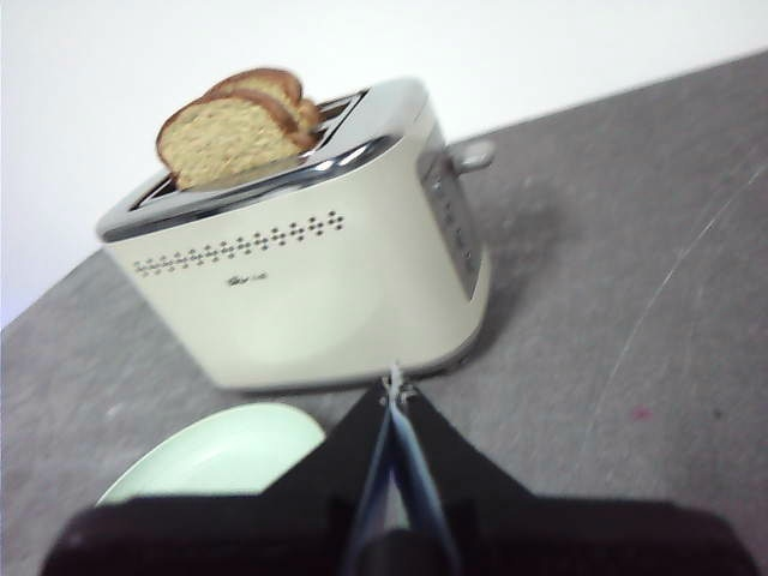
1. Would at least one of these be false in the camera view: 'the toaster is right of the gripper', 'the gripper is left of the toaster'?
yes
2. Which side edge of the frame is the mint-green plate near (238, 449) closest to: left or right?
left
